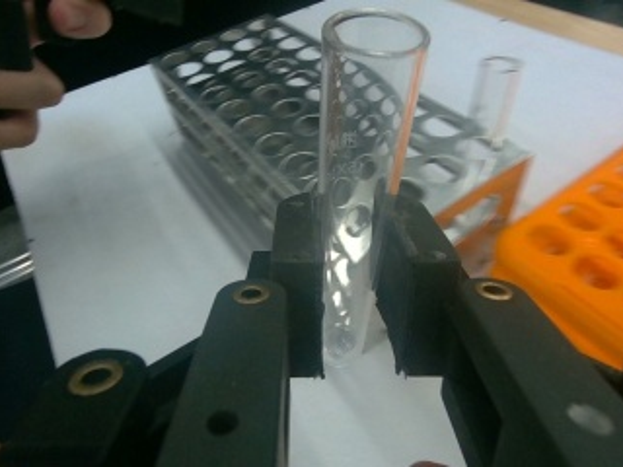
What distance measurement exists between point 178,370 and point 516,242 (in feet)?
0.535

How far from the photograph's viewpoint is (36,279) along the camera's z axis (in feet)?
0.893

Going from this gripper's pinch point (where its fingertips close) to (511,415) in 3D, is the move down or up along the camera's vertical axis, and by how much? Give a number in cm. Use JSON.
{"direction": "down", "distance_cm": 1.7}

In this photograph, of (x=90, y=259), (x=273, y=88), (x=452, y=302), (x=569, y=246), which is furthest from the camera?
(x=90, y=259)

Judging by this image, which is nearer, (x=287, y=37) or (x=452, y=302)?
(x=452, y=302)

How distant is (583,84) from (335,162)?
0.371 metres

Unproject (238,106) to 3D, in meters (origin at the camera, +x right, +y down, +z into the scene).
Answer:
(-0.042, -0.074, 0.246)

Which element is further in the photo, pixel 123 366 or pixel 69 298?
pixel 69 298

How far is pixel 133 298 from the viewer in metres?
0.252

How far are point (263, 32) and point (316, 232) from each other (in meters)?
0.271

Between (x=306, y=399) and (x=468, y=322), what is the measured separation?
5.85 inches

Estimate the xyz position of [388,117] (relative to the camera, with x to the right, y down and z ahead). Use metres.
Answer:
(0.013, -0.019, 0.071)

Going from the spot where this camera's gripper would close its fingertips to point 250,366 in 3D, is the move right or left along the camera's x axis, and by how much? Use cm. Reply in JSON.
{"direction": "left", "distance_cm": 1.8}

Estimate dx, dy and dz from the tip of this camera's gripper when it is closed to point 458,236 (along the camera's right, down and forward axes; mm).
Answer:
(59, -5, 87)

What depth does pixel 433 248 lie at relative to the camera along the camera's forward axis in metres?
0.080

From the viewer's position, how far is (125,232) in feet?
0.955

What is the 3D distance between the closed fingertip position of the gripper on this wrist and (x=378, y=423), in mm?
112

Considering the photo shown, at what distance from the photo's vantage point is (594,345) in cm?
16.4

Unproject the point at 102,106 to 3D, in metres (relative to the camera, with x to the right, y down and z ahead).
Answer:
(-0.204, -0.124, 0.412)

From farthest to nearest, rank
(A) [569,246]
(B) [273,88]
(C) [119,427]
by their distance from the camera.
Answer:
1. (B) [273,88]
2. (A) [569,246]
3. (C) [119,427]

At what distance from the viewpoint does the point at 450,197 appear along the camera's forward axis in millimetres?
177

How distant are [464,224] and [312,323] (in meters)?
0.142

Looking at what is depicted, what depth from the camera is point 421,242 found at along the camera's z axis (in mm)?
82

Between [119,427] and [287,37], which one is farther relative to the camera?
[287,37]

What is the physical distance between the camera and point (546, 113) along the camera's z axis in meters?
0.329

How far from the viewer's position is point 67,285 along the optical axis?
0.870ft
